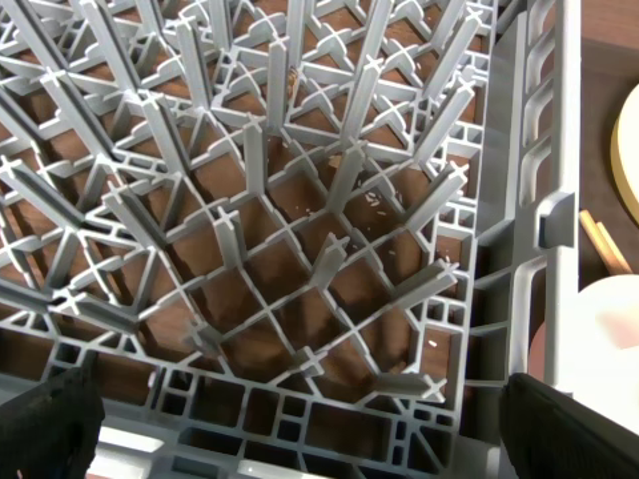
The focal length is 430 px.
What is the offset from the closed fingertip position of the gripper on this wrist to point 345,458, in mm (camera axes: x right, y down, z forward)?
(20, 90, 148)

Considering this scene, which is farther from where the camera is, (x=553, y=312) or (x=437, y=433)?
(x=437, y=433)

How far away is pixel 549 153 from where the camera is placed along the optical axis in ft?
0.83

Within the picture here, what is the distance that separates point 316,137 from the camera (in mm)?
309

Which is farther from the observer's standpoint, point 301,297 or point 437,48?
point 437,48

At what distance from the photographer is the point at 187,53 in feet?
0.84

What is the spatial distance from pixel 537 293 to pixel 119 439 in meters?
0.23

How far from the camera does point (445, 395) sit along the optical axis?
0.27m

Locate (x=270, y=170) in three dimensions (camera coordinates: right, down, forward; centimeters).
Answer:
(-3.5, -4.8, 30.4)

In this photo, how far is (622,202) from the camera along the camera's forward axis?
0.33m

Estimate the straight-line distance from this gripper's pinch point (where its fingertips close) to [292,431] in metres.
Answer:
0.17

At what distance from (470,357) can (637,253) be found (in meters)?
0.15

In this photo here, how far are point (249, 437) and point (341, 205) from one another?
149 mm

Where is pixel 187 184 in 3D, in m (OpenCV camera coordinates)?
(-0.089, -0.037, 0.285)

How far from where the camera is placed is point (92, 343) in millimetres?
247

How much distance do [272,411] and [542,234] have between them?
17.9cm

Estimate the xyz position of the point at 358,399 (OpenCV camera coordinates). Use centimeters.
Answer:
(2.4, 9.7, 26.3)

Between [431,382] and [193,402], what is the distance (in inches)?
5.36

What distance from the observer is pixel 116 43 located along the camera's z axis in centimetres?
26.2

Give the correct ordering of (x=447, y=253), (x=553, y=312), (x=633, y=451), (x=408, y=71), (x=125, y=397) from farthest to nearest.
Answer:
(x=408, y=71) > (x=447, y=253) > (x=125, y=397) > (x=553, y=312) > (x=633, y=451)

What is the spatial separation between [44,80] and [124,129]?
3.45 inches

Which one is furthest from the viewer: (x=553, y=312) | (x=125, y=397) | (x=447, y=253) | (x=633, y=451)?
(x=447, y=253)

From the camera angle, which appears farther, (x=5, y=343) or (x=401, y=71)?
(x=401, y=71)

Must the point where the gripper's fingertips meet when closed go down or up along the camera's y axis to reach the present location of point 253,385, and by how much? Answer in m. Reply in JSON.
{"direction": "down", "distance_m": 0.052}

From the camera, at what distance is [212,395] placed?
25.3 centimetres

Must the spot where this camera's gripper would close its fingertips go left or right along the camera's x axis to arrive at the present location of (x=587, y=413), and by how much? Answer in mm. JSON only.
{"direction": "right", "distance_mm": 51}

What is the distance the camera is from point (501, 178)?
0.29 meters
